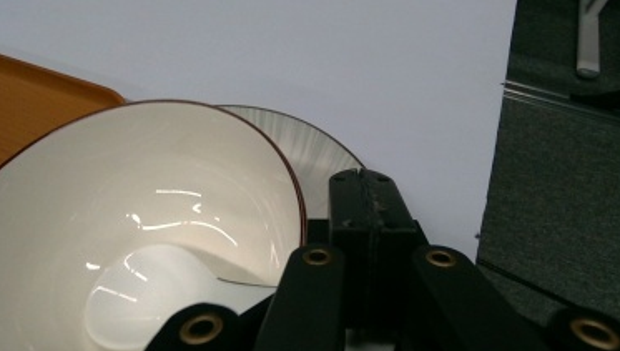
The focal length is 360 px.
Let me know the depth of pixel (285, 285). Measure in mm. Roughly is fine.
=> In this image, the depth of pixel (285, 285) is roughly 67 mm.
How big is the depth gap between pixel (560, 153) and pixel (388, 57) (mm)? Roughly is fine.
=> Measured from the camera, pixel (560, 153) sits behind pixel (388, 57) by 823 mm.
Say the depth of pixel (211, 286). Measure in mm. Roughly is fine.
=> Seen from the camera, pixel (211, 286) lies at a depth of 157 mm.
